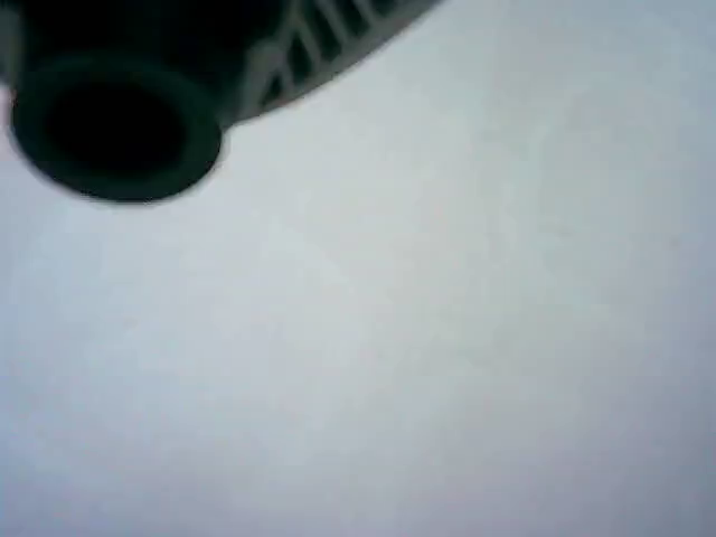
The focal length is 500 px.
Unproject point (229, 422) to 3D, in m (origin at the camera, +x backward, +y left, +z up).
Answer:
(-0.236, 0.066, -0.072)

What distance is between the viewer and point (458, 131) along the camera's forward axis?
19.7cm

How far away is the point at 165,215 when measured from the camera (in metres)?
0.209

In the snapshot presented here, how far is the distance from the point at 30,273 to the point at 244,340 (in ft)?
0.310

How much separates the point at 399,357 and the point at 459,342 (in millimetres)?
27

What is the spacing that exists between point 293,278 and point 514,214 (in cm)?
9.6

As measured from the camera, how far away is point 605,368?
225 millimetres

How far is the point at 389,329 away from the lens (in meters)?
0.221

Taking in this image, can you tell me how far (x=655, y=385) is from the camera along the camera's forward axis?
227 mm

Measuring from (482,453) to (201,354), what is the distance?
13.8 centimetres

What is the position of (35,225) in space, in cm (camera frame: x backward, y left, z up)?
(-21.1, 14.0, 1.8)

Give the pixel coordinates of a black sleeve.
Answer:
[113,133]

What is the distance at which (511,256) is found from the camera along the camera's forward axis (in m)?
0.211

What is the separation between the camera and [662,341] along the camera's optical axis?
22.1 centimetres

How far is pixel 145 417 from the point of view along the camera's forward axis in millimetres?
236
